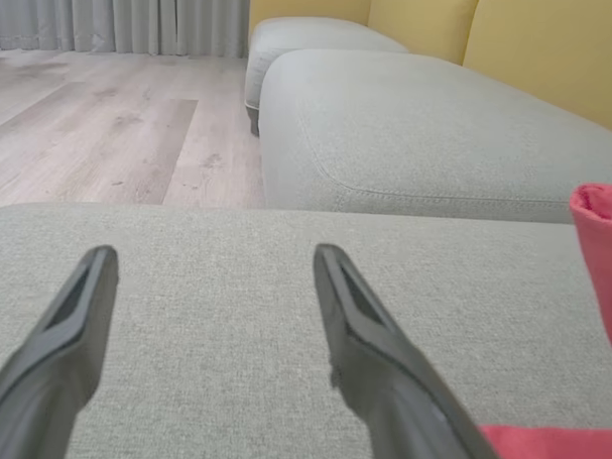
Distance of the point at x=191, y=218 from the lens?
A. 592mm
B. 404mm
B
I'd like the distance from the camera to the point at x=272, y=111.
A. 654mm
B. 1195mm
B
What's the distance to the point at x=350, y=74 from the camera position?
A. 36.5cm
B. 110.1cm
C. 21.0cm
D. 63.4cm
B
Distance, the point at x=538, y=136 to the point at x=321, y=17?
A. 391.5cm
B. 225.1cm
B
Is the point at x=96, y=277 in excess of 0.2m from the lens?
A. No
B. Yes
A
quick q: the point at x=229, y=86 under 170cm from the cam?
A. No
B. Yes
A
